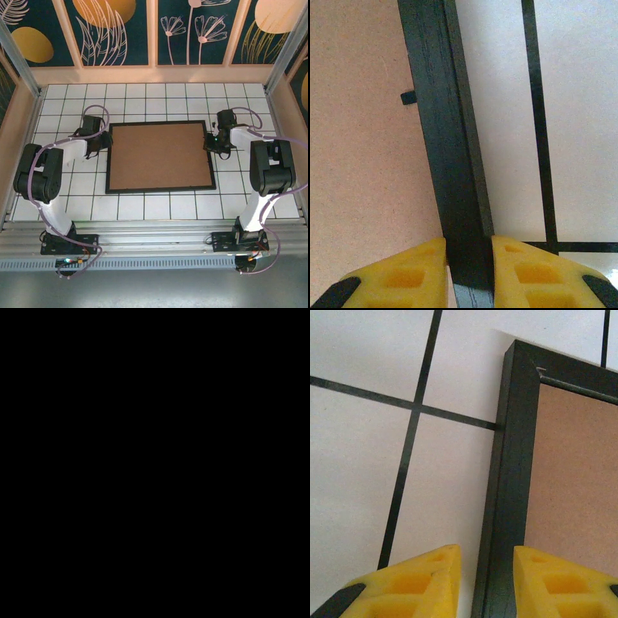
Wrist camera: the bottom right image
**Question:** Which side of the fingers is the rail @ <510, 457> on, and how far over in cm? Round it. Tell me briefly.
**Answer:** From here, 1 centimeter right.

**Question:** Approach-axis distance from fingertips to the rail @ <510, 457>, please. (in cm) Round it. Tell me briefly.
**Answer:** Approx. 4 centimeters.

